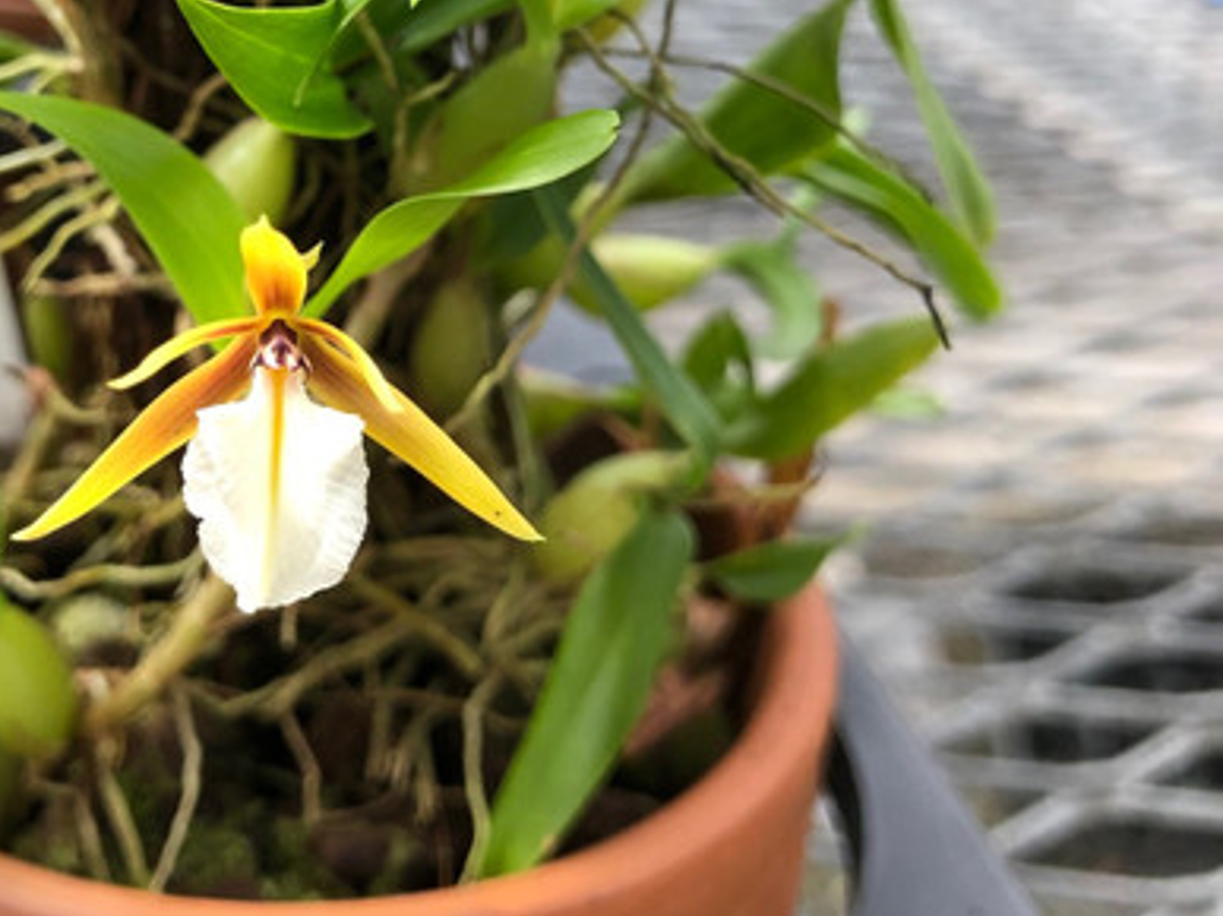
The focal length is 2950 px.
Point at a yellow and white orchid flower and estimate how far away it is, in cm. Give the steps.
Position in the image: (279, 443)
Opposite edges: (115, 386), (526, 519)
Apparent size = sqrt((526 - 115)**2 + (519 - 386)**2) = 432 px
Physical size ~ 4.3 cm
Distance from the camera = focal length * physical size / apparent size = 2950 * 4.3 / 432 = 29.4 cm
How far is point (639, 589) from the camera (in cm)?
38.6
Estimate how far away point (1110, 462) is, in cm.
57.2
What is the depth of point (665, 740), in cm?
41.2
